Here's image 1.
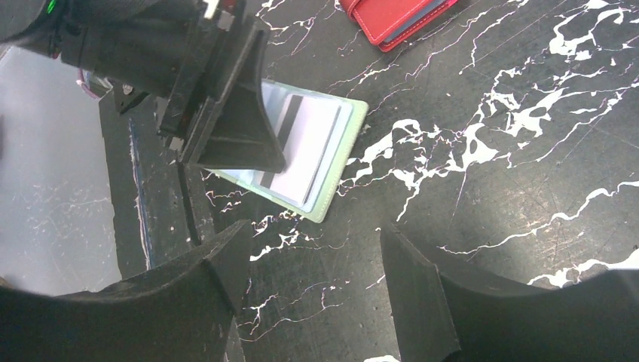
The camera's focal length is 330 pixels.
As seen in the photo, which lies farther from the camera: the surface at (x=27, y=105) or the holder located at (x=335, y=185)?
the surface at (x=27, y=105)
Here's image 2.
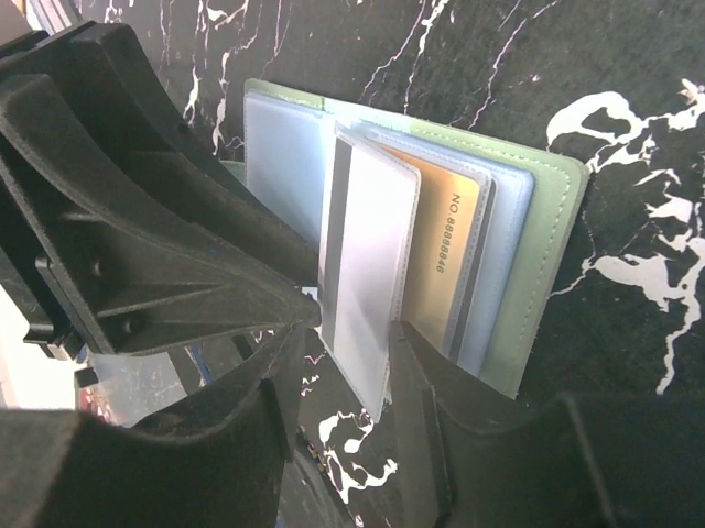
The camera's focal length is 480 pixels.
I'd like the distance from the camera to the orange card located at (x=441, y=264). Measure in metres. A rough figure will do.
0.14m
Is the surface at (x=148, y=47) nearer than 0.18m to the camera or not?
nope
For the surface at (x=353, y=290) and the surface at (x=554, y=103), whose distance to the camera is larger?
the surface at (x=353, y=290)
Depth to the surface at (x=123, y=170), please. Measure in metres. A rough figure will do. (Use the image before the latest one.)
0.41m
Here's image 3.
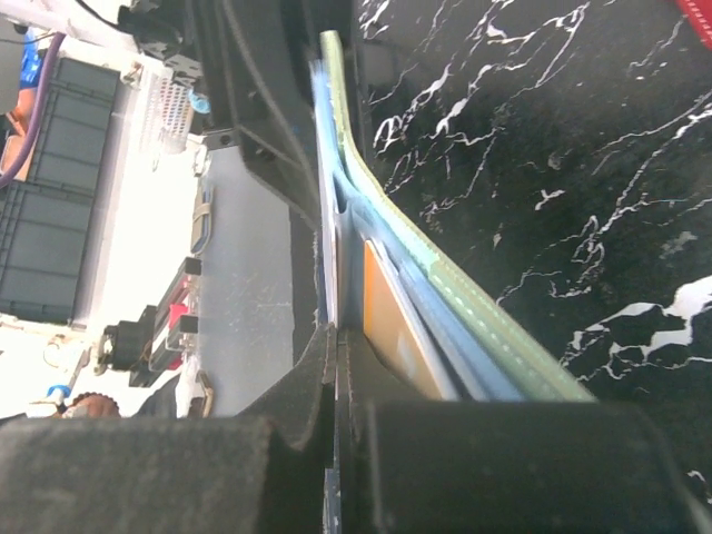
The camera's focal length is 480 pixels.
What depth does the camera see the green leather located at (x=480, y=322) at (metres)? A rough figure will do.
0.09m
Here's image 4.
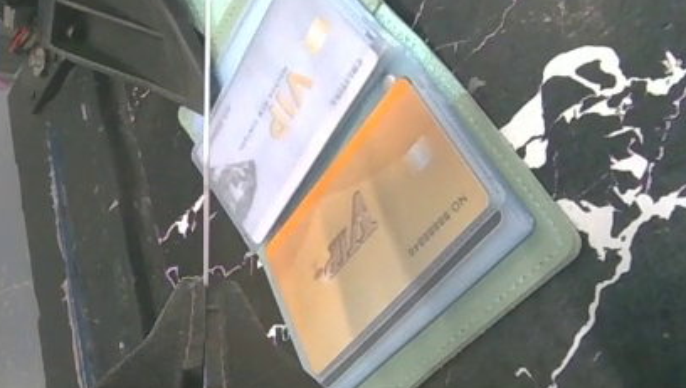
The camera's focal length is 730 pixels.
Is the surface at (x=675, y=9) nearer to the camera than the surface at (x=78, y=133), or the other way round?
the surface at (x=675, y=9)
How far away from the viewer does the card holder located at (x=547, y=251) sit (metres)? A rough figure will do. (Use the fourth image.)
0.20m
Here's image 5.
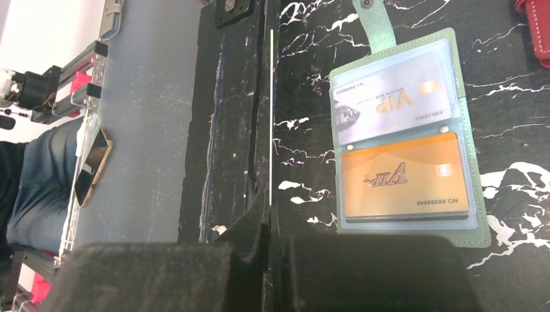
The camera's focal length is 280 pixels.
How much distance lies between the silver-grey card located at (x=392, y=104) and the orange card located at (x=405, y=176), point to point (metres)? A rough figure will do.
0.06m
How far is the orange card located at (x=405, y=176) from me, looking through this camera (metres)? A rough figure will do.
0.21m
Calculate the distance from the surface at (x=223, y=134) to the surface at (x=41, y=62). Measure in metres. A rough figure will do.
2.00m
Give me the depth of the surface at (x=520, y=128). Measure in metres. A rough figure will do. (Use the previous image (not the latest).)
0.21m
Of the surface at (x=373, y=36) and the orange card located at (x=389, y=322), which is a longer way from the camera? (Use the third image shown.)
the surface at (x=373, y=36)
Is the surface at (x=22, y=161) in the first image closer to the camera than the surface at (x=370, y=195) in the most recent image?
nope
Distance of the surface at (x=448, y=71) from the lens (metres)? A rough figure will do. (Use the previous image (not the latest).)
0.23m
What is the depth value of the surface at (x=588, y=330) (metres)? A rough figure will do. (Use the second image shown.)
0.13m
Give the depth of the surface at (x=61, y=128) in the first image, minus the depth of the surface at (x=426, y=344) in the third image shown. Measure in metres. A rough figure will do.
0.42m
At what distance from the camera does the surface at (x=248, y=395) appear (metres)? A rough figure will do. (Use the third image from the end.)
0.53m
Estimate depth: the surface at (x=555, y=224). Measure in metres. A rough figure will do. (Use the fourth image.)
0.20m
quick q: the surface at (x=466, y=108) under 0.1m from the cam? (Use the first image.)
nope
